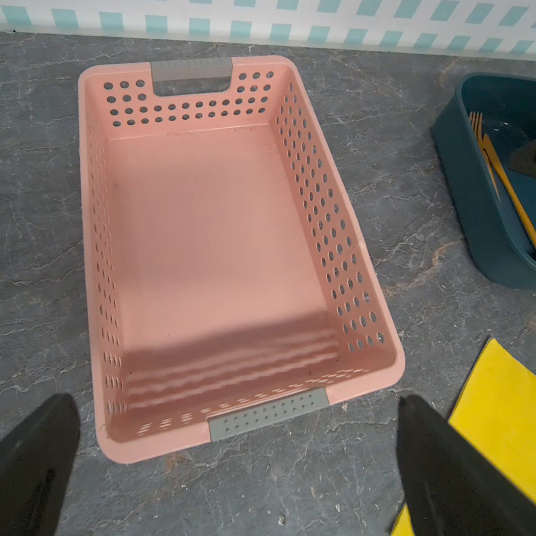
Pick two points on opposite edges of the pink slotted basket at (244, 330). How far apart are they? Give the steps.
Actual size ≈ 29.7 cm
Edge pixels: (158, 63), (259, 427)
Apparent size = √((259 − 158)² + (427 − 63)²) = 378 px
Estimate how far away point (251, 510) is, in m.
0.270
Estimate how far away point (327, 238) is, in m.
0.329
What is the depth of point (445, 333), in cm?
35.2
